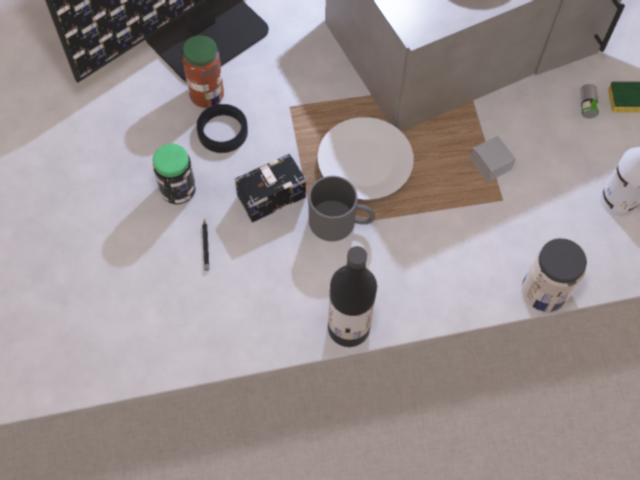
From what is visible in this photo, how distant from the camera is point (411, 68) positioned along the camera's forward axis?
5.395 feet

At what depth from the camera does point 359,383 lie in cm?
237.2

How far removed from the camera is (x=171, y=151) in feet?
5.46

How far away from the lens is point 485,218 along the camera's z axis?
174.7 centimetres

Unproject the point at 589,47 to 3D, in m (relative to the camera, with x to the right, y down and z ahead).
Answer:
(0.549, -0.392, 1.882)

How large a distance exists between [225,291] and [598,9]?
888mm

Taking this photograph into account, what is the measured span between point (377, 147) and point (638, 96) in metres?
0.54

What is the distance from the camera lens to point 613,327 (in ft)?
8.04

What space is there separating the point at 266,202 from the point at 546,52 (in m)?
0.64

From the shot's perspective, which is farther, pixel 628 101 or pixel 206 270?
pixel 628 101

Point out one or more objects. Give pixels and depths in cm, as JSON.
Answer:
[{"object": "pencil", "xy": [205, 246], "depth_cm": 170.3}, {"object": "box", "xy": [271, 187], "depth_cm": 168.9}]

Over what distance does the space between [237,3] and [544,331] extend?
3.852 feet

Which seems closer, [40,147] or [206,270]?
[206,270]

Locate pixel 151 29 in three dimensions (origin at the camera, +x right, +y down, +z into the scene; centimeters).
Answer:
(-32.5, -40.6, 178.3)

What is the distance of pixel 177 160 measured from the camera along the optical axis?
1657mm

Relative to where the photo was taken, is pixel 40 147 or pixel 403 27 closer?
pixel 403 27

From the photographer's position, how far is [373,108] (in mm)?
1853

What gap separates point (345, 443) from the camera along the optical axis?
230.3 centimetres
